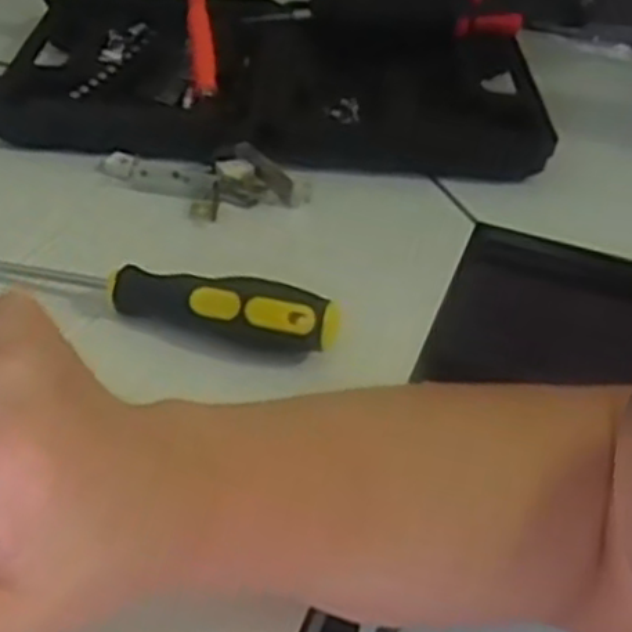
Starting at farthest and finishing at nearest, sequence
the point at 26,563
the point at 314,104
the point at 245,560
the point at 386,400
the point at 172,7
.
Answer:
the point at 172,7, the point at 314,104, the point at 386,400, the point at 245,560, the point at 26,563

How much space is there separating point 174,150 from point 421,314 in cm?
18.2

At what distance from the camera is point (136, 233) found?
18.98 inches

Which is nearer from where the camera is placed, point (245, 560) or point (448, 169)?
point (245, 560)

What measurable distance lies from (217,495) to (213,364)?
16.4 centimetres

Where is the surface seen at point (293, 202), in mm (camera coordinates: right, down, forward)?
(-12, -63, 522)

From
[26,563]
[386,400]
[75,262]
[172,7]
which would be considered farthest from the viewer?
[172,7]

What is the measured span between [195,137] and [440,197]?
0.145 meters

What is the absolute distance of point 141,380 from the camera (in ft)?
1.416

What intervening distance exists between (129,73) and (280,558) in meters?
0.375

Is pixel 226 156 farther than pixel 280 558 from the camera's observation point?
Yes

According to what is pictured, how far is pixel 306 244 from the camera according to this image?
498 mm

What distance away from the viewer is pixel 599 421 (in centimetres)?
38.6

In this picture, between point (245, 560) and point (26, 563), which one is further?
point (245, 560)

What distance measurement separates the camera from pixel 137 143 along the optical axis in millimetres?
543

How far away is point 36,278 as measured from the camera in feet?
1.471

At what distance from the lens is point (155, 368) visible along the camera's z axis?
43.1 cm

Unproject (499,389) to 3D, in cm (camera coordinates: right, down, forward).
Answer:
(7.0, 2.7, 38.1)

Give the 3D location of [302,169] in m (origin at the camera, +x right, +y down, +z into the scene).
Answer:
(-0.008, -0.086, 0.550)

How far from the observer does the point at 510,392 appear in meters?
0.382

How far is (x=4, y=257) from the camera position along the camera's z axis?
0.451 m

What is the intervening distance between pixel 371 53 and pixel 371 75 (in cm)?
1.7

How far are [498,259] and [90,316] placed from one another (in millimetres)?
234
